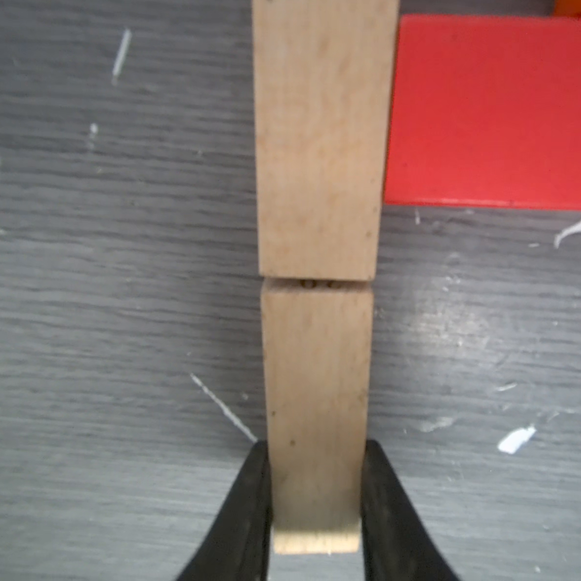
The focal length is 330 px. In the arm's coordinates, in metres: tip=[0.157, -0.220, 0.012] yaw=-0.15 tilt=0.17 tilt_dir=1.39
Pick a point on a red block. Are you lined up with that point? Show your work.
Red block: pixel (579, 114)
Where the gripper would land: (310, 461)
Error right in the image ≈ 0.050 m
Error up in the image ≈ 0.085 m
Image right, in the arm's axes = (cos(yaw), sin(yaw)) = (cos(-0.15), sin(-0.15)) = (0.989, -0.149)
Image up, in the arm's axes = (-sin(yaw), cos(yaw)) = (0.149, 0.989)
Move = error right × image right + error up × image up = 0.050 × (0.989, -0.149) + 0.085 × (0.149, 0.989) = (0.062, 0.077) m
New position = tip + move = (0.157, -0.220) + (0.062, 0.077) = (0.219, -0.143) m
Length of the move = √(0.062² + 0.077²) = 0.099 m
Lined up (within 0.02 m)? 0.099 ≥ 0.02, so no
